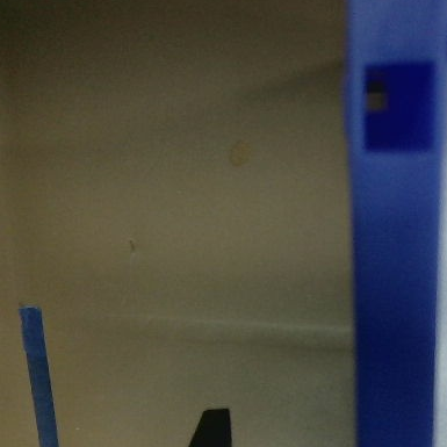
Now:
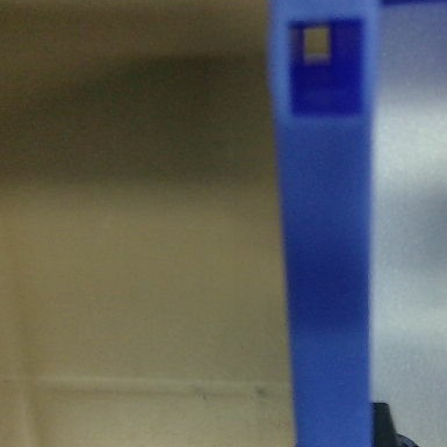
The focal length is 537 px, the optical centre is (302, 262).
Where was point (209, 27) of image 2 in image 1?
out of view
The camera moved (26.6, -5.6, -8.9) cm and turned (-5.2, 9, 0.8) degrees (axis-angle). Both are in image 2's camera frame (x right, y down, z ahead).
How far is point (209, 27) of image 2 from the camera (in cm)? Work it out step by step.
Match in image 1: out of view, so can't triangulate
Estimated depth ≈ 20.3 cm
